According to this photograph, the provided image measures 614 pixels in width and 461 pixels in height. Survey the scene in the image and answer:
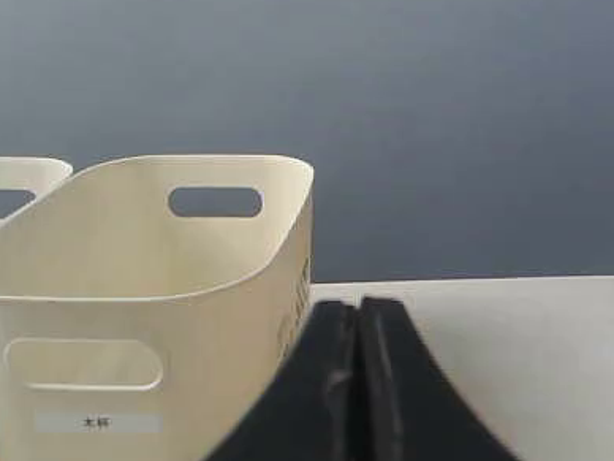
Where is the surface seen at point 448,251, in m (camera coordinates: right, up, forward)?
(0.196, -0.029, 1.076)

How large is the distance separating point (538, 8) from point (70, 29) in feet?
1.94

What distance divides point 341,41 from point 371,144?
0.14m

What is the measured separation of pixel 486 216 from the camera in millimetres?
1056

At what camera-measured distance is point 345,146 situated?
1.02m

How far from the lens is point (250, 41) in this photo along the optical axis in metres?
0.98

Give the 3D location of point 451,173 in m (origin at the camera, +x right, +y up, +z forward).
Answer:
(0.194, 0.076, 1.035)

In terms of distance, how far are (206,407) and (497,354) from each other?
0.844 feet

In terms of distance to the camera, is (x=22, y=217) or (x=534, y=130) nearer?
(x=22, y=217)

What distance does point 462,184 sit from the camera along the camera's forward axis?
3.414 ft

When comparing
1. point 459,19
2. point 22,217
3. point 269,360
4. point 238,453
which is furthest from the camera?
point 459,19

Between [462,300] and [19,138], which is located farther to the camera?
[19,138]

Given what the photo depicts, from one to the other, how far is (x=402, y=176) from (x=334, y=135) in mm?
108

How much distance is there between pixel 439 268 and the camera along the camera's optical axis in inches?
42.70

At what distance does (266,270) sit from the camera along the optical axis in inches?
16.72

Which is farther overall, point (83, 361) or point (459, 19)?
point (459, 19)

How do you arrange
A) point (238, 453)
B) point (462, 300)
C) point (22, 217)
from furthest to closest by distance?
point (462, 300) > point (22, 217) > point (238, 453)

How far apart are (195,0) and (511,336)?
59.0cm

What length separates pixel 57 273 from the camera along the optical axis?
549mm

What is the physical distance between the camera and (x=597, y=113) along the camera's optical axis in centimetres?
100.4

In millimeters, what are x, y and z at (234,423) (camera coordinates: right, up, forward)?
(-38, -103, 439)

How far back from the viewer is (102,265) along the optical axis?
1.987ft

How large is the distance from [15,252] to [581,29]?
75.6 centimetres
